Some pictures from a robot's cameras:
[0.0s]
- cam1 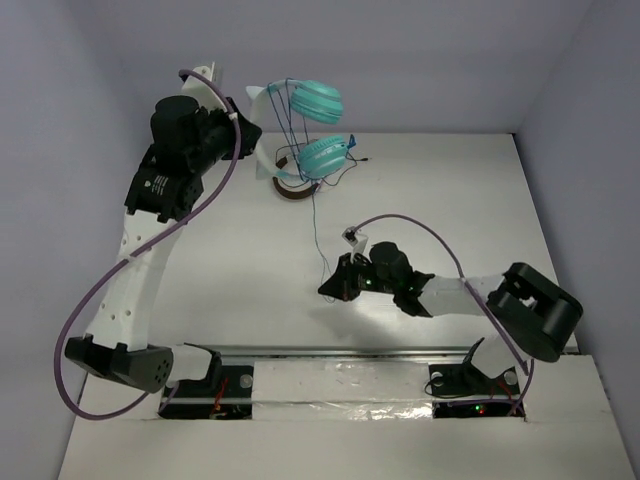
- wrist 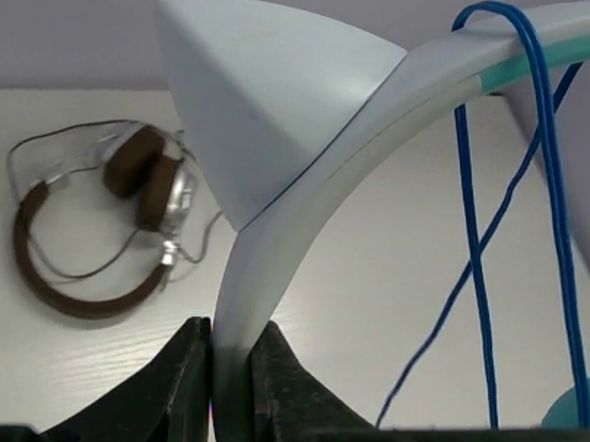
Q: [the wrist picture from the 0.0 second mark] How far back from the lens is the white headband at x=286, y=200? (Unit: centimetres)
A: 10.8 centimeters from the camera.
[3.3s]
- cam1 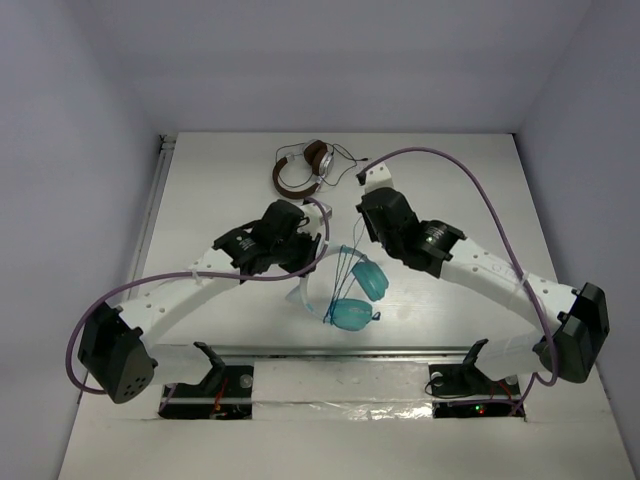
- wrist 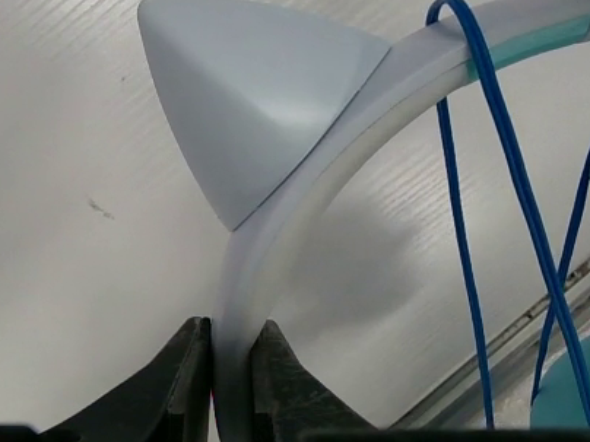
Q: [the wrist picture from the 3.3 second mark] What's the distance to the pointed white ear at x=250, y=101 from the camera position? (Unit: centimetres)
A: 10.6 centimeters.
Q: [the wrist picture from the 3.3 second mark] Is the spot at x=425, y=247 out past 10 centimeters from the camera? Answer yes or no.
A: yes
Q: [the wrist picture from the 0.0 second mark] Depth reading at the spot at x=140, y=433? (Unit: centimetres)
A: It's about 7.4 centimeters away.
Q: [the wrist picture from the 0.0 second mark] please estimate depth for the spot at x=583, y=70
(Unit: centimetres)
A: 87.1 centimeters or so.
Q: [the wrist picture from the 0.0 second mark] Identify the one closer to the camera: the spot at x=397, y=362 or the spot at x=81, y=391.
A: The nearer one is the spot at x=81, y=391.
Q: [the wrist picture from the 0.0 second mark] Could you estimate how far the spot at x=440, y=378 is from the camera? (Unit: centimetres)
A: The depth is 66.5 centimeters.
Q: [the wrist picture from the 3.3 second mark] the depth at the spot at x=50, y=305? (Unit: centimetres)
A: About 25.8 centimeters from the camera.
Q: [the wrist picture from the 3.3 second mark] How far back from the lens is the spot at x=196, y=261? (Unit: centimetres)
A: Somewhere near 27.5 centimeters.
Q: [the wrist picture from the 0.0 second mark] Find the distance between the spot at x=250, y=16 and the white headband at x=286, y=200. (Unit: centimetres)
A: approx 3.6 centimeters
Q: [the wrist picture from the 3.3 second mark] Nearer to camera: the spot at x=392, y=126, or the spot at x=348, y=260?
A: The nearer one is the spot at x=392, y=126.
